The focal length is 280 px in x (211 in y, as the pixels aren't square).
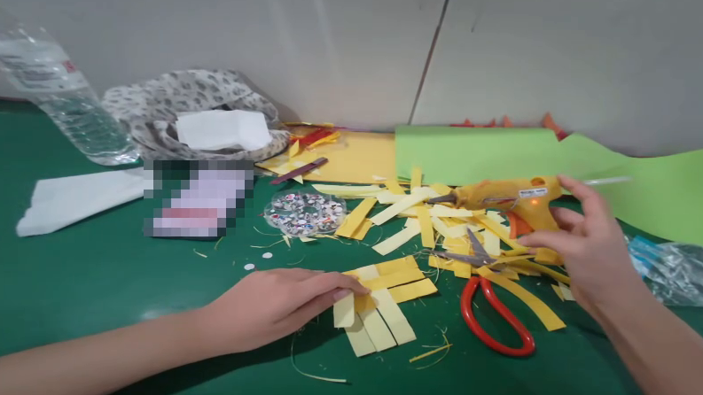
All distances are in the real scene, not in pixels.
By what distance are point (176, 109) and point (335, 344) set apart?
0.495 m

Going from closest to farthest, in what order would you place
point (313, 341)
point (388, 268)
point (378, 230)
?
1. point (313, 341)
2. point (388, 268)
3. point (378, 230)

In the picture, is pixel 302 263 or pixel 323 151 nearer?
pixel 302 263

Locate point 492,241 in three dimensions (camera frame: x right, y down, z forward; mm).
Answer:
(180, 73, 334)

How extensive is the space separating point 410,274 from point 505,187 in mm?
147

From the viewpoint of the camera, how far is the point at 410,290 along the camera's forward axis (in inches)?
10.35

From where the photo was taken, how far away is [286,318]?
19.9cm

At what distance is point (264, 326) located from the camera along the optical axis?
19.3 centimetres

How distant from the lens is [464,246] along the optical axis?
0.319 metres

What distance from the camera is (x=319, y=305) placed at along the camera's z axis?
0.217m

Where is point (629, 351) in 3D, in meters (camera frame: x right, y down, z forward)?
(0.187, 0.135, 0.152)

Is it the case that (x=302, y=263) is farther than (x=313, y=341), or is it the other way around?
(x=302, y=263)

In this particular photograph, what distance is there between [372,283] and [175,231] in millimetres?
236

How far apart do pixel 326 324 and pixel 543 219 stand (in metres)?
0.231

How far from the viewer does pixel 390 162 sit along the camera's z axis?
0.485 m

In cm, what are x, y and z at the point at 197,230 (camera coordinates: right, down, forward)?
(-17.2, 5.0, 32.2)

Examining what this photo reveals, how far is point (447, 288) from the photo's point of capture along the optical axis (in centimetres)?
26.9

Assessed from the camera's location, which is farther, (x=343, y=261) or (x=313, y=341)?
(x=343, y=261)

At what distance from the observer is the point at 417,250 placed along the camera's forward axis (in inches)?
12.45

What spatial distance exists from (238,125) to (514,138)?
0.477 metres

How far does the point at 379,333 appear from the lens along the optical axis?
0.225 metres

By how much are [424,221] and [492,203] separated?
119 millimetres

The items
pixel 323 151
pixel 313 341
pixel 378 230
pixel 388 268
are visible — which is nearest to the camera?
pixel 313 341
